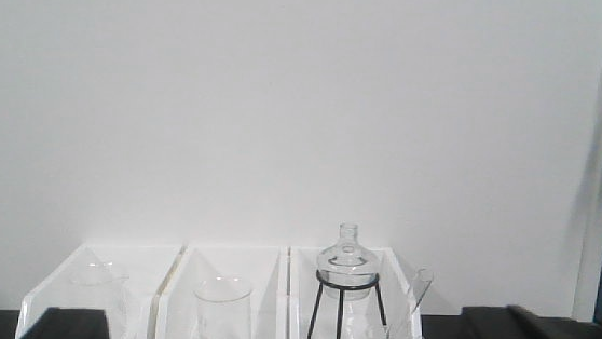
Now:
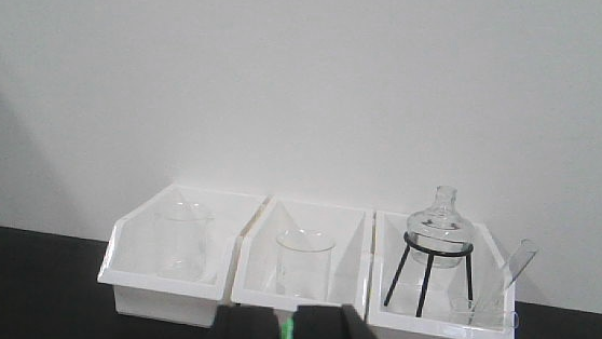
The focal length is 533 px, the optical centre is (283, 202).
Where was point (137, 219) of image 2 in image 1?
[47, 291]
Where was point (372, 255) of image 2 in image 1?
[288, 296]
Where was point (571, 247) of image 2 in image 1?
[469, 259]
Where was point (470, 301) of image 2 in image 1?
[385, 327]
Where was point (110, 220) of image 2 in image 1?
[21, 289]
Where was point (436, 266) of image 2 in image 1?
[349, 299]
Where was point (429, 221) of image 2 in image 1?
[337, 258]
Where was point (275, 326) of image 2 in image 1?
on the gripper
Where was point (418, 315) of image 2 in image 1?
out of view
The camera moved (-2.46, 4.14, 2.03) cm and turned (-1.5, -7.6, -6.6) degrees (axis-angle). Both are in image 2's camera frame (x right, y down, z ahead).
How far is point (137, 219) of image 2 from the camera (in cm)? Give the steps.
In image 1: (47, 291)
Lens distortion: small
Without the rotation = (47, 291) rotated by (1.5, 7.6, 6.6) degrees = (121, 250)
Shift in y = 250 - 219 = 31 px
Pixels from centre = 250 - 202 = 48 px
Depth = (focal length * move down - pixels from centre * move ahead) / shift = (533 * 4.14 - 48 * 2.03) / 31 = (2206.62 - 97.44) / 31 = 2109.18 / 31 = 68.0 cm
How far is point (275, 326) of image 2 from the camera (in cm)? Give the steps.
In image 1: it moves with the camera, so can't triangulate
Depth ≈ 10.9 cm
